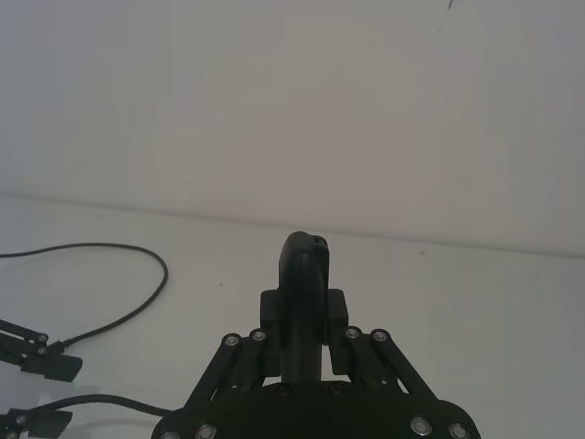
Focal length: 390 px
**Tell me the distance from the viewpoint to the spot at (218, 54). Report lengths in cm.**
Around 52.4 cm.

**How far from the spot at (350, 397) is the spot at (76, 335)? Report lengths in cm.**
About 34.9 cm.

**Taking 22 cm as the threshold, is the spot at (350, 397) beyond it from the camera? Yes or no?**
No.

